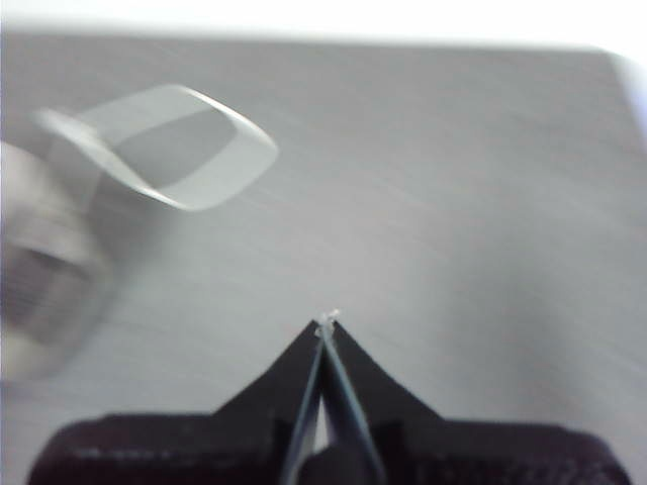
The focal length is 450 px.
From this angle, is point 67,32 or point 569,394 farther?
point 67,32

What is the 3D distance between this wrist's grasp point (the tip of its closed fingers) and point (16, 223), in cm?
30.4

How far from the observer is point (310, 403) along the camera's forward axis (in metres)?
0.10

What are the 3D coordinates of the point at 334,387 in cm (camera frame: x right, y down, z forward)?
(0.1, 3.4, 10.4)

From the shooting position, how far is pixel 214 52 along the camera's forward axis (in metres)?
0.69

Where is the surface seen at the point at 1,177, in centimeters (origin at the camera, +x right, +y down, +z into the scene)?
(-24.3, -4.7, 33.7)

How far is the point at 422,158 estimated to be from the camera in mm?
592

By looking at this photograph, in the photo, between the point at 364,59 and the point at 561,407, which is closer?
the point at 561,407

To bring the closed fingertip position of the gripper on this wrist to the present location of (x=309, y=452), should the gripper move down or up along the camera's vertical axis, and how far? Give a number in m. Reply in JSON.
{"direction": "down", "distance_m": 0.022}

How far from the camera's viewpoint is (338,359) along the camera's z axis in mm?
102

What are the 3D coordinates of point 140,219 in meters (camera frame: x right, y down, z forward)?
(-0.220, -0.025, 0.526)

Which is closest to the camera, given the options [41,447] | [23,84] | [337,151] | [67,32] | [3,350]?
[3,350]

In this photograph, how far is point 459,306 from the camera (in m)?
0.48

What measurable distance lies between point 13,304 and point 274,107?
15.81 inches

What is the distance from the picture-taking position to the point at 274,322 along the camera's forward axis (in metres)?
0.47

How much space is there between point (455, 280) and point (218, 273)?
258 mm

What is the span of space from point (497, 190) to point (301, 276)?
0.885 feet

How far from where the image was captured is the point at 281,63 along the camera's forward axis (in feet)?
2.25

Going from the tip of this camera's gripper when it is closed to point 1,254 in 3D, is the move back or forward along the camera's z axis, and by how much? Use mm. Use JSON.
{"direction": "forward", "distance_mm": 192}

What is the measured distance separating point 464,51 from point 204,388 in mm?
617

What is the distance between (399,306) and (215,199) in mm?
250

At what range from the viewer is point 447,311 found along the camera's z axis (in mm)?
480

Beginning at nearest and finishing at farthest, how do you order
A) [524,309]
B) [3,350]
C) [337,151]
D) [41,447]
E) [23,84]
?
1. [3,350]
2. [41,447]
3. [524,309]
4. [337,151]
5. [23,84]

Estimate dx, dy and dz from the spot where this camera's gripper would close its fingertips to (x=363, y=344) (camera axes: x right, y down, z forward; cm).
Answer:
(3.2, 7.8, 32.4)

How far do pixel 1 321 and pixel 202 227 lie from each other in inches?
8.59

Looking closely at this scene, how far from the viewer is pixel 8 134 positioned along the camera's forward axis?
0.58m

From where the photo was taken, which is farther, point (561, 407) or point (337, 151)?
point (337, 151)
